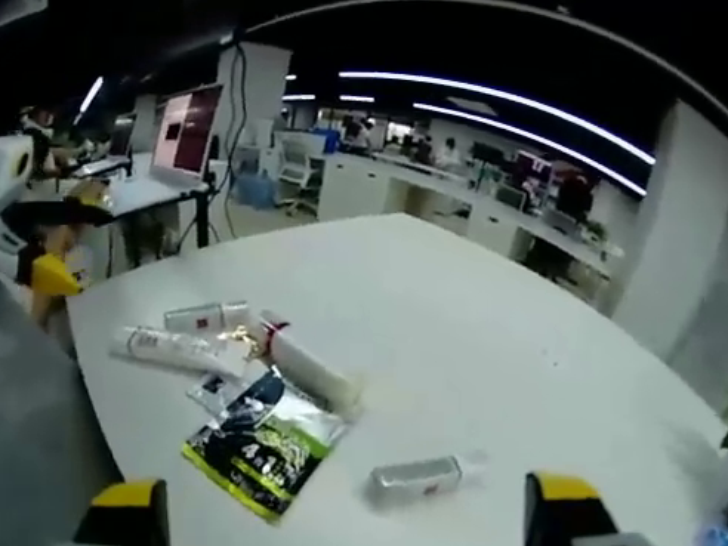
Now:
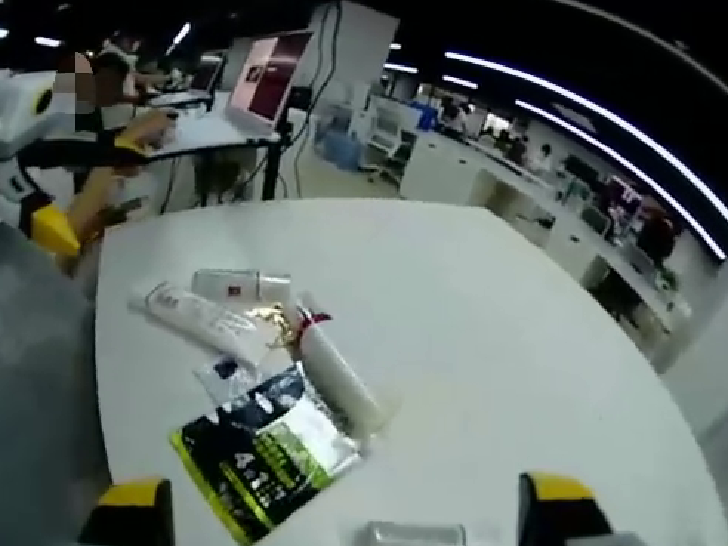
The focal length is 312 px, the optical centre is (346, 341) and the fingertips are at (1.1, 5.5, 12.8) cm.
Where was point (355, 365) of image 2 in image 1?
[321, 355]
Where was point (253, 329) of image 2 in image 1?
[228, 348]
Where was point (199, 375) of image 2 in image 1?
[191, 395]
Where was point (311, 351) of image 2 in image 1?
[281, 354]
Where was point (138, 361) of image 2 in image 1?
[132, 397]
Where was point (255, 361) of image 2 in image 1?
[237, 373]
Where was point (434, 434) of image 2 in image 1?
[403, 396]
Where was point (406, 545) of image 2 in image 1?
[411, 486]
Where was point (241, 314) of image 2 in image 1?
[214, 339]
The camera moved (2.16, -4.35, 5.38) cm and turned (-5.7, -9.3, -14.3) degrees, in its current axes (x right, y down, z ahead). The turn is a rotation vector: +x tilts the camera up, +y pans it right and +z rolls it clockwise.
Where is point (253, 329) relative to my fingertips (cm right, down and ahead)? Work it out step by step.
Match in image 1: (228, 348)
Lens distortion: too large to triangulate
Depth ≈ 31.4 cm
Right of the camera ≈ -9.6 cm
Down from the camera ≈ -1.3 cm
From the fingertips = (right, down, depth) − fingertips = (-9.6, -1.3, 31.4) − (1.1, 5.5, 12.8) = (-10.7, -6.8, 18.6) cm
Is that point where the fingertips would close? no
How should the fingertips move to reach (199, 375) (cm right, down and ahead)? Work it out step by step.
Match in image 1: (191, 395)
Lens distortion: too large to triangulate
Depth ≈ 28.1 cm
Right of the camera ≈ -14.5 cm
Down from the camera ≈ 3.3 cm
From the fingertips = (right, down, depth) − fingertips = (-14.5, 3.3, 28.1) − (1.1, 5.5, 12.8) = (-15.6, -2.2, 15.3) cm
Is that point where the fingertips would close? no
